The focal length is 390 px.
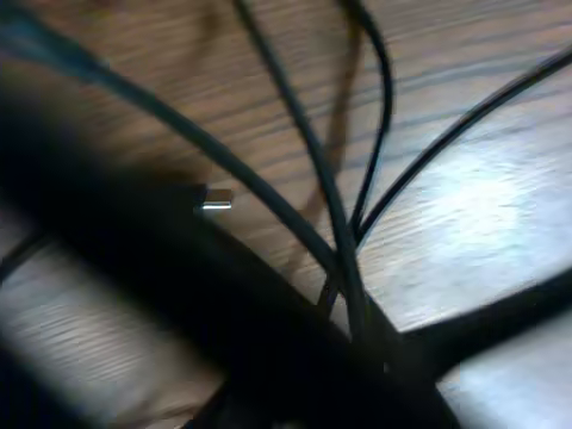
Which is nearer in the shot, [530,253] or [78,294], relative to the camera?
[78,294]

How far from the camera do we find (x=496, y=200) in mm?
142

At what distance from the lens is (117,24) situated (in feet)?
0.315

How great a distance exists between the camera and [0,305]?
0.112 metres

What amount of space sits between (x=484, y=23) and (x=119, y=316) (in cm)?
14.5

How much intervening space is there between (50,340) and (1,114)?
2.59 inches

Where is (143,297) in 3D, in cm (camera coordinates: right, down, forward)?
(-4.3, 2.5, 12.1)

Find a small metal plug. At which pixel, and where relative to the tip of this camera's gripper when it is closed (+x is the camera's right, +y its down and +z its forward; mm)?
(215,201), offset (-25, -38, 20)

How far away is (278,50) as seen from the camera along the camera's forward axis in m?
0.106

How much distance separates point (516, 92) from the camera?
0.128 m

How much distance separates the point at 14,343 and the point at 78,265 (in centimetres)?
3.1

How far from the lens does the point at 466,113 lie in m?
0.126

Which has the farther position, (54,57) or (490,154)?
(490,154)

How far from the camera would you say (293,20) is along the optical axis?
105 mm

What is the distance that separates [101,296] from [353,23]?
10.8 centimetres

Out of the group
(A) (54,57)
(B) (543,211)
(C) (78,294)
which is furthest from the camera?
(B) (543,211)

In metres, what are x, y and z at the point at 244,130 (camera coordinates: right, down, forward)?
(-0.012, -0.024, 0.112)

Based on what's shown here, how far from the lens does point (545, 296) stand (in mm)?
167
